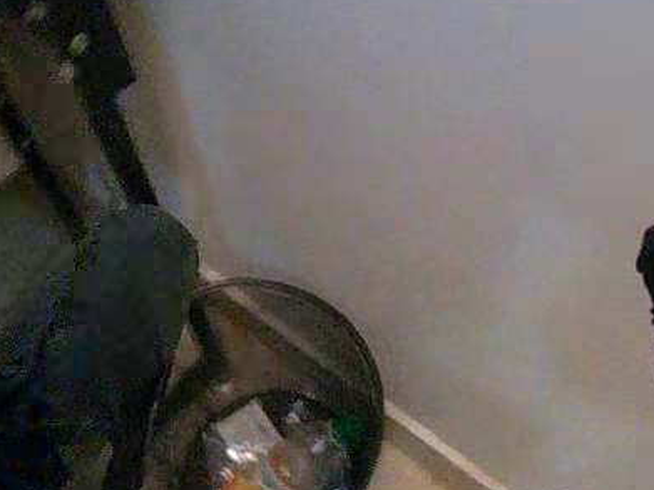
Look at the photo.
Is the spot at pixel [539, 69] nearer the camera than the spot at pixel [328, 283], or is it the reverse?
The spot at pixel [539, 69]
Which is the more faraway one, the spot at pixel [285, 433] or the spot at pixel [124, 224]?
The spot at pixel [285, 433]
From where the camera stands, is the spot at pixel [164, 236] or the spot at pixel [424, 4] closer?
The spot at pixel [164, 236]
